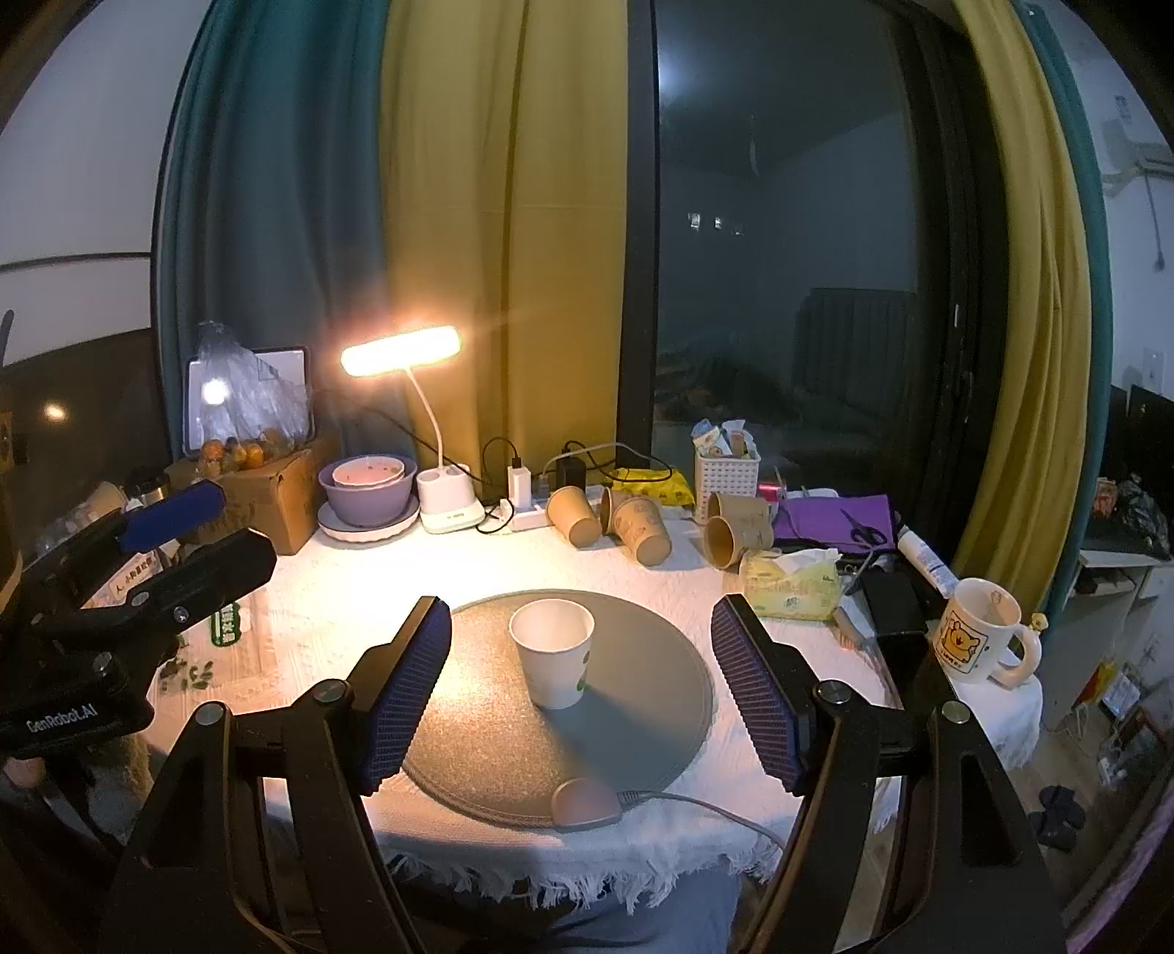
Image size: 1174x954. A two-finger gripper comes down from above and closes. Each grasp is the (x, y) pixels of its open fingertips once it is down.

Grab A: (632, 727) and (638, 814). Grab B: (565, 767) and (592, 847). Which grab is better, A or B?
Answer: B

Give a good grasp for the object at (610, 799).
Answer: [[580, 771], [591, 838]]

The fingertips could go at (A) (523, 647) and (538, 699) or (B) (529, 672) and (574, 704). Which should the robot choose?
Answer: A

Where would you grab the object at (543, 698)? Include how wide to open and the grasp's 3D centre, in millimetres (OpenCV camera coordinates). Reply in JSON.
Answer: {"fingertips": [[502, 671], [606, 666]], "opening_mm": 87, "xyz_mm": [-22, 155, 349]}

